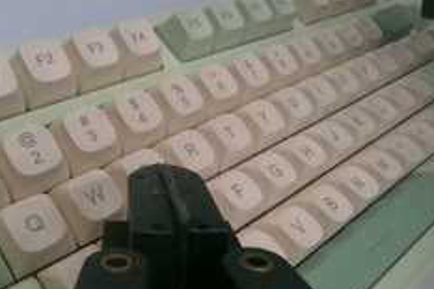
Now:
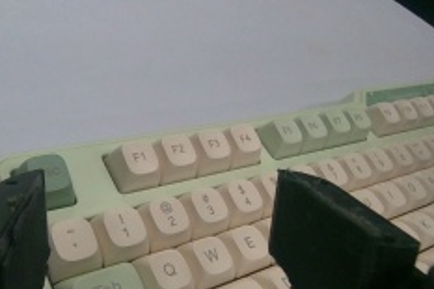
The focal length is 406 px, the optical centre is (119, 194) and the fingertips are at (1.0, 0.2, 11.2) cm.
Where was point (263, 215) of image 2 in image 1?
[166, 133]
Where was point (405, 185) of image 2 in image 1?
[335, 78]
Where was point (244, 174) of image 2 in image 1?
[141, 84]
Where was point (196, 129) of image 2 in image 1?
[73, 31]
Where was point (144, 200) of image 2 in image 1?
[1, 133]
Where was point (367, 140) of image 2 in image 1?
[293, 30]
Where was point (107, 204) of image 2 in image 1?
out of view
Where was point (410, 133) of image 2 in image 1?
[341, 17]
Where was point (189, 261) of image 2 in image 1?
[62, 208]
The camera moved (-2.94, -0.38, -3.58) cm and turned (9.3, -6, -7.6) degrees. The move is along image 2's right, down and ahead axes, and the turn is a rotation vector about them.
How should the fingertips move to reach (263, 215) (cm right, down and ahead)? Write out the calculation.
Same point in image 1: (166, 133)
Lens distortion: small
With the camera's turn undone = (166, 133) rotated by (-9.3, 6, 7.6) degrees = (212, 208)
Parallax in x = 212 - 263 = -51 px
Pixels from centre = 212 - 119 = 93 px
Depth = (focal length × move right - pixels from centre × move ahead) / parallax = (406 × (-2.94) - 93 × (-3.58)) / (-51) = (-1193.64 - (-332.94)) / (-51) = -860.7 / (-51) = 16.9 cm
Right of the camera = (x - centre x) × depth / focal length = (263 - 119) × 16.9 / 406 = 6.0 cm
Down from the camera = (y - centre y) × depth / focal length = (215 - 194) × 16.9 / 406 = 0.9 cm
From the fingertips = (right, down, depth) - fingertips = (6.0, 0.9, 16.9) - (1.0, 0.2, 11.2) = (5.0, 0.7, 5.7) cm
Would closing now pinch that exact spot? no
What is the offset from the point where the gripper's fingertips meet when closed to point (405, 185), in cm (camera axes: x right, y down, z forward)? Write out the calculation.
Same point in image 1: (335, 78)
Lens distortion: small, but the parallax is too slight for a reliable depth
Depth by eye ≈ 20.3 cm
Right of the camera ≈ 14.5 cm
Down from the camera ≈ -0.4 cm
From the fingertips = (right, down, depth) - fingertips = (14.5, -0.4, 20.3) - (1.0, 0.2, 11.2) = (13.5, -0.6, 9.1) cm
Would closing now pinch that exact spot? no
